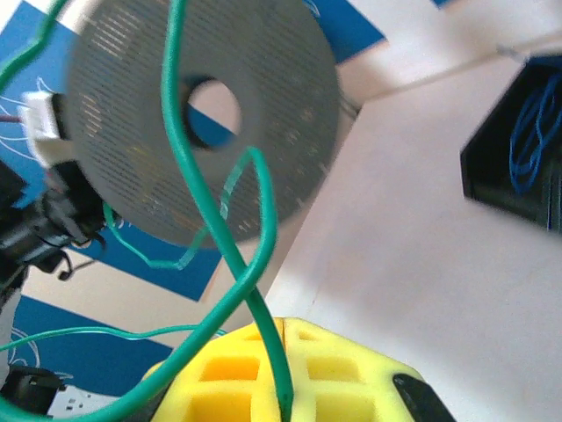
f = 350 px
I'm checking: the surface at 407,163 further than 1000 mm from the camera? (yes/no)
No.
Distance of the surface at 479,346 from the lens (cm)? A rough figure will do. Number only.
38
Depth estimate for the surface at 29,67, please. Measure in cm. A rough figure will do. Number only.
69
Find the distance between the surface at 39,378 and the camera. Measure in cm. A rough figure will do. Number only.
49
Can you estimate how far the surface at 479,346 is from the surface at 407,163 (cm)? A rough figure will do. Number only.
36
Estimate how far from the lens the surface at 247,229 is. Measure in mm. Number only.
258
